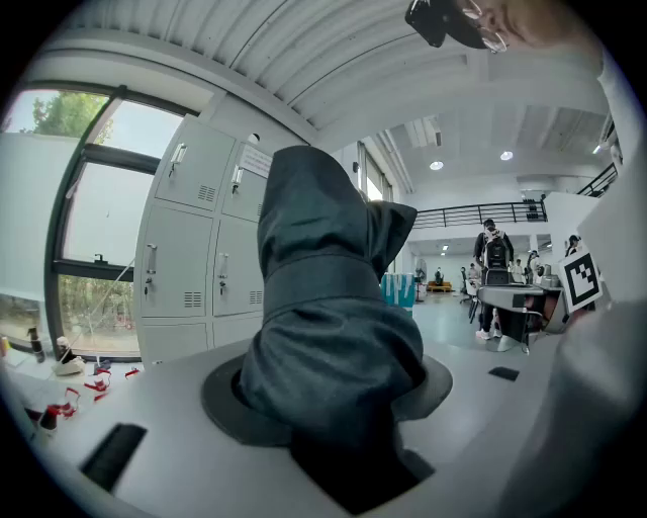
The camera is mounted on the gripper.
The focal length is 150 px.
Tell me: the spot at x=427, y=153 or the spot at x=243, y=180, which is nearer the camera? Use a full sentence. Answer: Weighing the spot at x=427, y=153 against the spot at x=243, y=180 for camera distance, the nearer is the spot at x=243, y=180.
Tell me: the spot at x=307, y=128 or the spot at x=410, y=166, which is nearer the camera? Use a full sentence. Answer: Weighing the spot at x=307, y=128 against the spot at x=410, y=166 for camera distance, the nearer is the spot at x=307, y=128.
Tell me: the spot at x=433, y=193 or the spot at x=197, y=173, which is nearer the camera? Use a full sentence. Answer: Weighing the spot at x=433, y=193 against the spot at x=197, y=173 for camera distance, the nearer is the spot at x=197, y=173.
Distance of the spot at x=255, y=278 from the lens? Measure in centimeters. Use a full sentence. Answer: Along the camera's viewing axis, the spot at x=255, y=278 is 71cm out.
